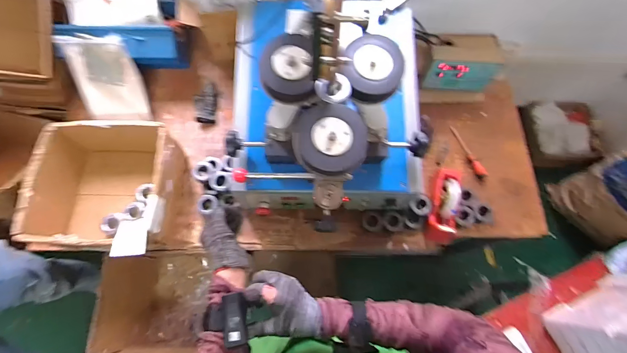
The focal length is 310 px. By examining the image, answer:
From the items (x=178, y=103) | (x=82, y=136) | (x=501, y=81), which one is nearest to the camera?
(x=82, y=136)

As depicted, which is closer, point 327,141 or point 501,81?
point 327,141

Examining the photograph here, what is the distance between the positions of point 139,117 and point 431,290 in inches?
51.18

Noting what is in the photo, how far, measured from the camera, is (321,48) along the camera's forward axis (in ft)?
1.77

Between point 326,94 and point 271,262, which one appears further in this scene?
point 271,262

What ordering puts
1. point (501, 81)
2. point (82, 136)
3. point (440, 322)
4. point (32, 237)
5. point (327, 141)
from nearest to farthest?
point (440, 322) < point (327, 141) < point (32, 237) < point (82, 136) < point (501, 81)

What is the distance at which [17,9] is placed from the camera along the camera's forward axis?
98.0 cm

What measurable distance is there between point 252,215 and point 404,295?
31.92 inches

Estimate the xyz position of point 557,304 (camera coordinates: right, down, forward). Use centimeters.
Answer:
(64.9, 33.9, 81.9)

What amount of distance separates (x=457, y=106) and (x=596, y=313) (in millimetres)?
663

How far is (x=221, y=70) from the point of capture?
1.17m

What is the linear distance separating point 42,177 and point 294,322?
30.93 inches

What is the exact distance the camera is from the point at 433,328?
0.44 m

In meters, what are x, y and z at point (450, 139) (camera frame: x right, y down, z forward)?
(0.448, -0.121, 1.005)

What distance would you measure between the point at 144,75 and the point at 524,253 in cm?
163.1

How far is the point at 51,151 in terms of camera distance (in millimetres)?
827

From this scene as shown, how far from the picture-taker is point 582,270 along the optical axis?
935 millimetres

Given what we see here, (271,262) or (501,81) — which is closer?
(501,81)

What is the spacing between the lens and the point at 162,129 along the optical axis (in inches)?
33.20

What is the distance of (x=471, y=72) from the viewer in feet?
3.26

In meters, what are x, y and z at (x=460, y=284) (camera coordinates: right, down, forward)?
(0.698, 0.514, 1.465)

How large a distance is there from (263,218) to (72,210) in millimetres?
557

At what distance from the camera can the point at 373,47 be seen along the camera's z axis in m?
0.61
